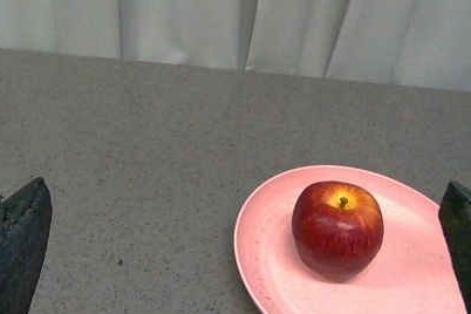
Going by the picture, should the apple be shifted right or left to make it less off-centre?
left

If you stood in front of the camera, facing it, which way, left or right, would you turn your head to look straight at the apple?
left

